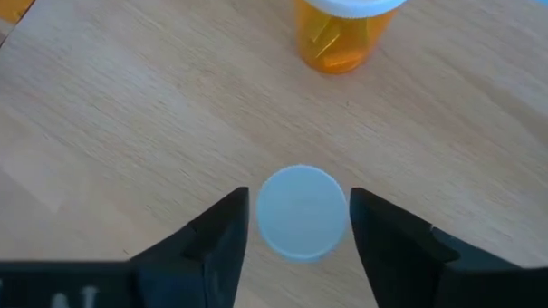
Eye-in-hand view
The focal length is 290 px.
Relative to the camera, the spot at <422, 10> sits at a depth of 5.4 in.
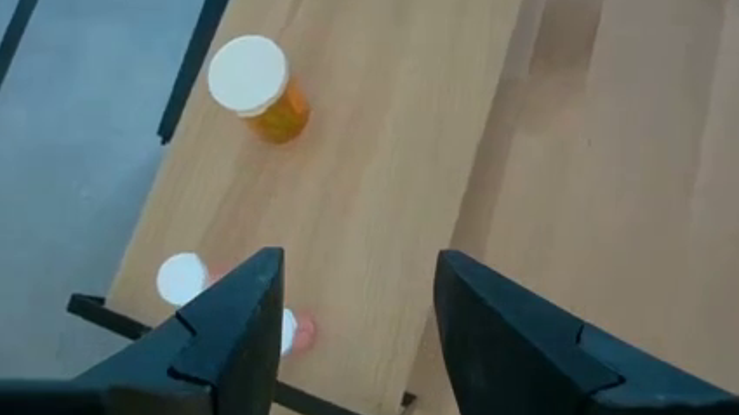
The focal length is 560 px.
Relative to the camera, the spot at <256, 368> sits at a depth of 2.9 in.
